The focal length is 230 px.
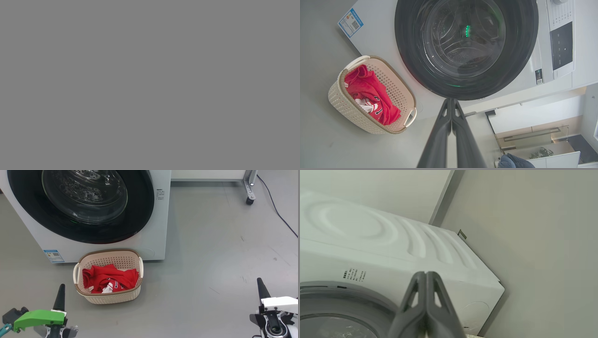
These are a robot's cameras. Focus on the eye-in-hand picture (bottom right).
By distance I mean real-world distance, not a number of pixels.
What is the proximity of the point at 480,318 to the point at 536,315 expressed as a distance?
5.72 inches

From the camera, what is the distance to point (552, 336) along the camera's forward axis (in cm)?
52.8

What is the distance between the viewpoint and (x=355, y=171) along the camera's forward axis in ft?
3.001

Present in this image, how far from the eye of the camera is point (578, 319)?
0.493 m

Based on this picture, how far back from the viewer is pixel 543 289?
58.9cm

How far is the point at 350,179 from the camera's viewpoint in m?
0.919

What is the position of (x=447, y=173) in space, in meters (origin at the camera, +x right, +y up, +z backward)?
(-0.014, 0.359, -1.058)

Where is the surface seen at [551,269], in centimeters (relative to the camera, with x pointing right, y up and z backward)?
(24.9, -4.0, -58.5)

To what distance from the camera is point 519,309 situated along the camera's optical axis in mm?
638

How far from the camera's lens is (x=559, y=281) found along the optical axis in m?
0.560

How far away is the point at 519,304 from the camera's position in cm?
63.9

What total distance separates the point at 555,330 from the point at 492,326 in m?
0.205

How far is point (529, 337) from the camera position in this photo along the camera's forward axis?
0.576 m

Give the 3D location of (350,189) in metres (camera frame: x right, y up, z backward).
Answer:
(-0.422, 0.275, -0.932)
